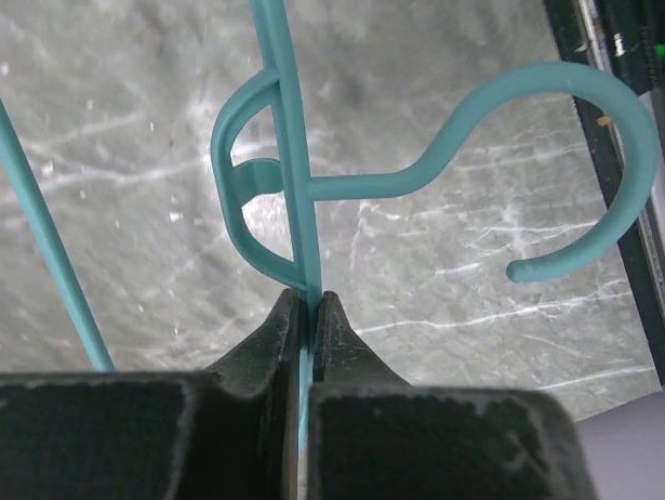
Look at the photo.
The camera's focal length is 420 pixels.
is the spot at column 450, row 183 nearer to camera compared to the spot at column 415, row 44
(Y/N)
N.
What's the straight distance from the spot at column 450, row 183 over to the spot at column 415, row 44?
0.074m.
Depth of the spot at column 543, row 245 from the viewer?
0.255m.
